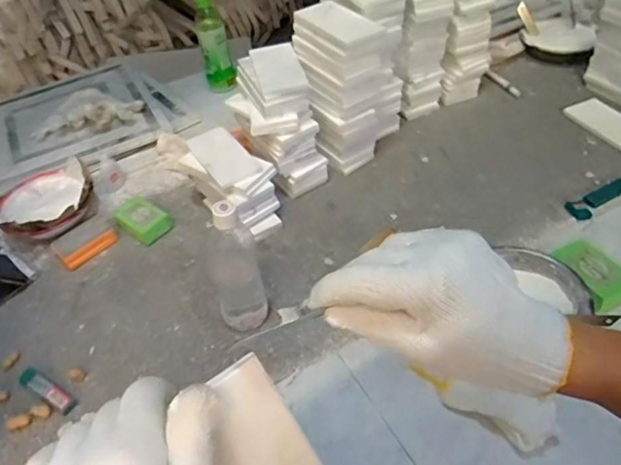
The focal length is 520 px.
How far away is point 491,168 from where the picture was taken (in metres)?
0.93

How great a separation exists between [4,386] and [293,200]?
21.09 inches

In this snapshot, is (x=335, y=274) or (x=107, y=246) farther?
(x=107, y=246)

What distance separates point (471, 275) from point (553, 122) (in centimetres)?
89.1

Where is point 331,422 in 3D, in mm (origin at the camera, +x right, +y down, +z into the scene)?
(25, 226, 614)

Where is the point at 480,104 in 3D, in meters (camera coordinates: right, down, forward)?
(0.358, -0.271, 1.106)

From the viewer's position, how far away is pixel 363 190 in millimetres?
938

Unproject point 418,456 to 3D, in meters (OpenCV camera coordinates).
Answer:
(0.121, 0.251, 0.584)

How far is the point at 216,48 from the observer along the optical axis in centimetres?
115.6

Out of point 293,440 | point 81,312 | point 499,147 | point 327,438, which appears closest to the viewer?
point 293,440

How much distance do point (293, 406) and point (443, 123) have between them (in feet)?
2.24

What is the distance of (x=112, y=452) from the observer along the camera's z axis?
0.27 metres

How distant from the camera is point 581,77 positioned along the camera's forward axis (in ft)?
3.77

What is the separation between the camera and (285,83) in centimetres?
82.7

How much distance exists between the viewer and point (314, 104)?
0.91m

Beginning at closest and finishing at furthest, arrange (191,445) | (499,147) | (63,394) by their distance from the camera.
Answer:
(191,445), (63,394), (499,147)

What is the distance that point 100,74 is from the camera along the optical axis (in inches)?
49.83

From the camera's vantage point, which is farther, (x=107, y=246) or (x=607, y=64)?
(x=607, y=64)

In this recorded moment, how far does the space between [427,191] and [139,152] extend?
58.5 centimetres

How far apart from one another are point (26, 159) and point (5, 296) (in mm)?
337

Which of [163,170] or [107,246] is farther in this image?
[163,170]

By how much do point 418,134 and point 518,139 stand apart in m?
0.19

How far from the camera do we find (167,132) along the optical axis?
106.4cm
